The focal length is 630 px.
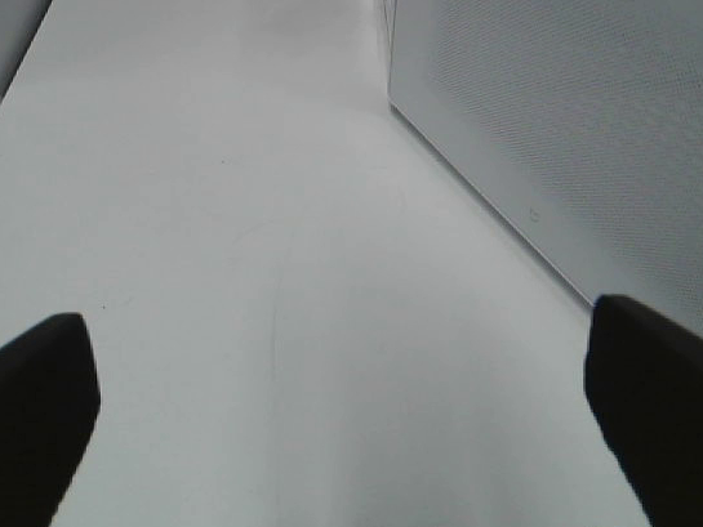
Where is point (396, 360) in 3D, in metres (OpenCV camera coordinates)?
(0.028, 0.060, 0.404)

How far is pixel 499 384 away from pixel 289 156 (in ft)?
0.79

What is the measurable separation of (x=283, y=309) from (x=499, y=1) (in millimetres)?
234

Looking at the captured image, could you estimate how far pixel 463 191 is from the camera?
0.49 metres

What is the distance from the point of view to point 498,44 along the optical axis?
0.38 metres

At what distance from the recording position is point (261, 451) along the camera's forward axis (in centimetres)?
36.9

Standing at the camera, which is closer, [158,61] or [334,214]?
[334,214]

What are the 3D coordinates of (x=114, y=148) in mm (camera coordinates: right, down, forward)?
(-193, -94, 514)

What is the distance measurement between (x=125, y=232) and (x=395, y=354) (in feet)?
0.71

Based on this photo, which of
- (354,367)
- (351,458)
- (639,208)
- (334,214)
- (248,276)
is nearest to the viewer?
(639,208)

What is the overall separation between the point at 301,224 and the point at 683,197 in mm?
252

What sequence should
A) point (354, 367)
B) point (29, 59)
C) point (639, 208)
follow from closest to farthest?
point (639, 208)
point (354, 367)
point (29, 59)

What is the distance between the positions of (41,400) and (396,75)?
0.45 m

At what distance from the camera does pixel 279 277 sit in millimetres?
440

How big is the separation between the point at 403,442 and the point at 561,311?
0.460 ft

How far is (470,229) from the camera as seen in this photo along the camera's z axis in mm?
466

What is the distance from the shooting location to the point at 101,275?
44.0 centimetres

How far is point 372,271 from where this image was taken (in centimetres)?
44.4

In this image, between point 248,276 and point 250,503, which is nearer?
point 250,503

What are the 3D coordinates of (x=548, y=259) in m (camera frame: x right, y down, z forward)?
(0.135, -0.003, 0.440)

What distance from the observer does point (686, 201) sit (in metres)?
0.31

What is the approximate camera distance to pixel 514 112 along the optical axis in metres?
0.40

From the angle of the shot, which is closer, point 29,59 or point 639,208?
point 639,208
